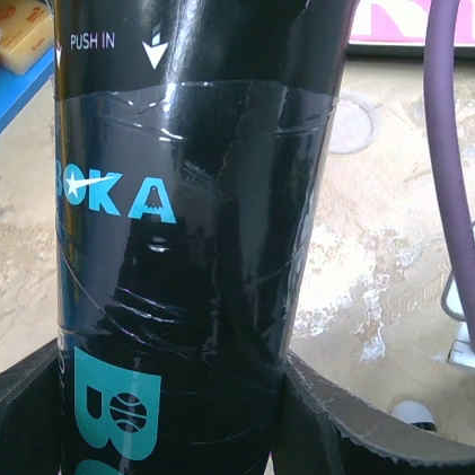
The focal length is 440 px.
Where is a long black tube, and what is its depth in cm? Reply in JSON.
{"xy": [187, 226], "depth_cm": 8.3}
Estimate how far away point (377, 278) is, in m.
0.349
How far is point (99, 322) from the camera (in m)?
0.093
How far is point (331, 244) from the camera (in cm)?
36.1
